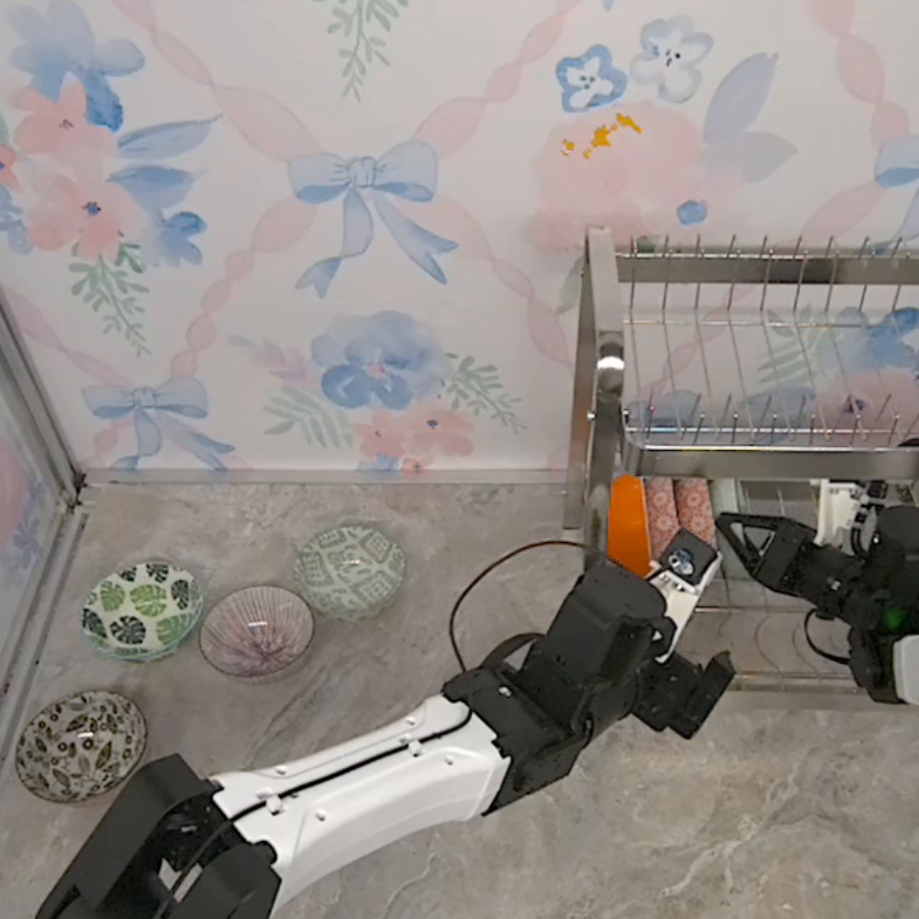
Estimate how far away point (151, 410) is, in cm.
119.5
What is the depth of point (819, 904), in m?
0.91
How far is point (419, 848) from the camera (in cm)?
93.1
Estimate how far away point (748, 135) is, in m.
0.95
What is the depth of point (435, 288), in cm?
107.2
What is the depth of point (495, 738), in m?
0.61
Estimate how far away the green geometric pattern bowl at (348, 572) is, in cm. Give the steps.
Edges: (310, 534), (385, 609)
True size ≈ 11.4 cm
Apparent size = √((385 - 310)² + (609 - 534)²) = 106 px
Focal length ≈ 1020 px
Depth = focal length · true size / apparent size = 1020 · 11.4 / 106 = 109.7 cm
